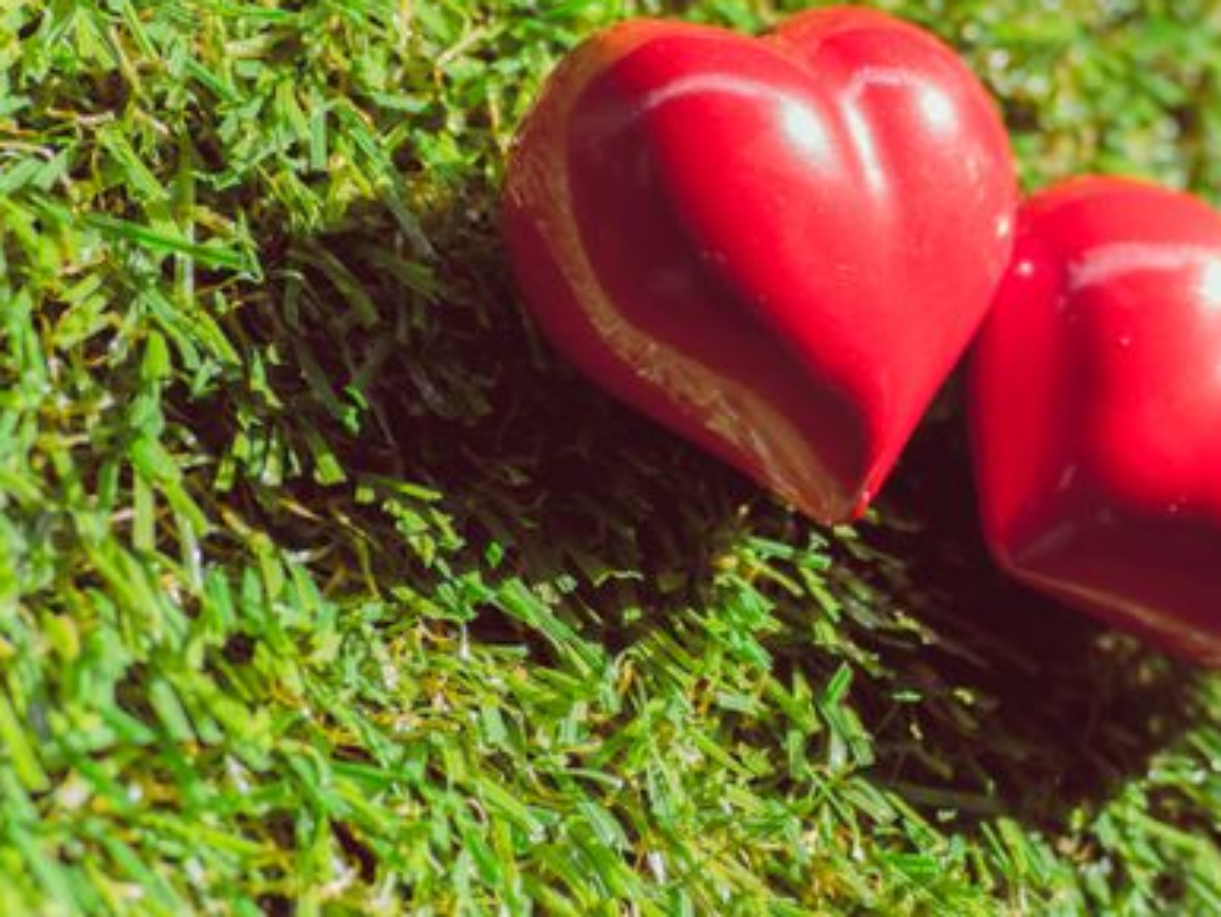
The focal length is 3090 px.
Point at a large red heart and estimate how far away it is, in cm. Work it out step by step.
Location: (769, 236)
Edge pixels: (528, 122), (972, 331)
Apparent size = √((972 - 528)² + (331 - 122)²) = 491 px
Actual size ≈ 3.2 cm
Depth = focal length · actual size / apparent size = 3090 · 3.2 / 491 = 20.1 cm
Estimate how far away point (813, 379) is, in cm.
20.1
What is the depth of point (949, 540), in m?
0.226
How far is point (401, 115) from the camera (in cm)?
21.7
